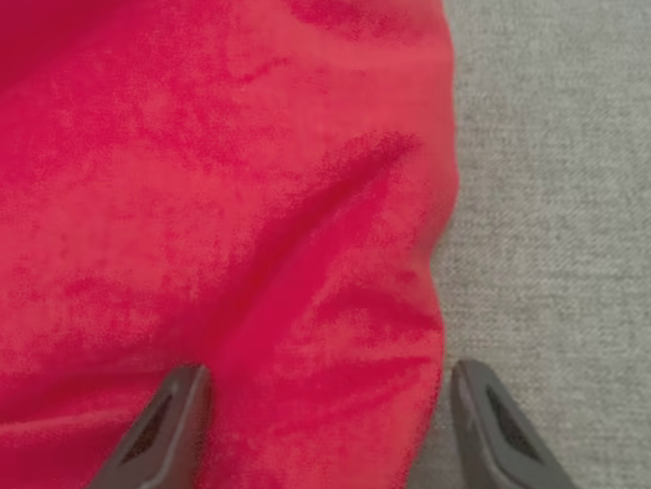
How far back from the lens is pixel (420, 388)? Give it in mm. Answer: Depth: 96 mm.
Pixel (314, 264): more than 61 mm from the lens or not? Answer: Yes
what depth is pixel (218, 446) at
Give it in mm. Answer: The camera is 99 mm from pixel (218, 446).
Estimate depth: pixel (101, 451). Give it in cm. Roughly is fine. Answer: 10 cm or so.
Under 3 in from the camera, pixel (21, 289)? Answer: No
